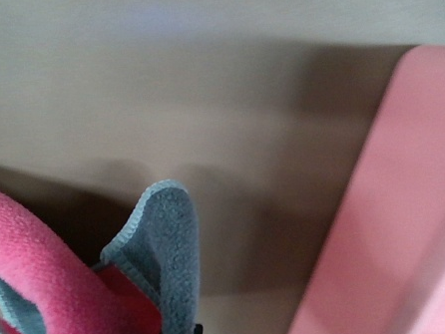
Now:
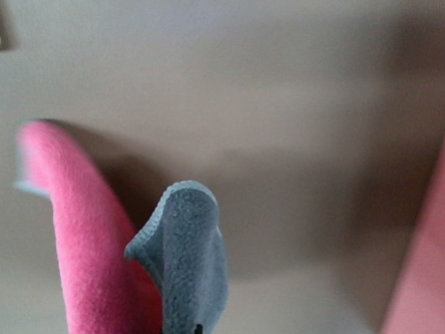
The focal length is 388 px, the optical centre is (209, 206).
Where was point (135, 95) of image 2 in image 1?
[3, 123]
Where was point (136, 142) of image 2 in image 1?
[2, 177]
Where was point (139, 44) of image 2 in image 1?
[10, 65]
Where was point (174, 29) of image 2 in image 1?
[55, 55]
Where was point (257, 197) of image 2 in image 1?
hidden
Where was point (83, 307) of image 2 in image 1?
moved
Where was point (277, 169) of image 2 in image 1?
hidden
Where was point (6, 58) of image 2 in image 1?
out of view
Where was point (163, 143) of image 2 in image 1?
[36, 182]
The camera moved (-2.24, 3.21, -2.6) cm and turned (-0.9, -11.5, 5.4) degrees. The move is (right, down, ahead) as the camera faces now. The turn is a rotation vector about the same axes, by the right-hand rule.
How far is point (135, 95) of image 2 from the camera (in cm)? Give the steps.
Same point in image 1: (3, 123)
Lens distortion: small
With the camera's turn undone = (3, 123) rotated by (0.9, 11.5, -5.4) degrees = (87, 138)
Parallax in x = 87 - 135 = -48 px
Pixels from centre = 87 - 209 = -122 px
Depth = (focal length * move right - pixels from centre * move ahead) / parallax = (388 * (-2.24) - (-122) * (-2.6)) / (-48) = (-869.12 - 317.2) / (-48) = -1186.32 / (-48) = 24.7 cm
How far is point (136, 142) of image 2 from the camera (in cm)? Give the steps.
Same point in image 1: (2, 177)
Lens distortion: small
With the camera's turn undone = (2, 177) rotated by (0.9, 11.5, -5.4) degrees = (91, 188)
Parallax in y = 188 - 142 = 46 px
Pixels from centre = 188 - 206 = -18 px
Depth = (focal length * move down - pixels from centre * move ahead) / parallax = (388 * 3.21 - (-18) * (-2.6)) / 46 = (1245.48 - 46.8) / 46 = 1198.68 / 46 = 26.1 cm
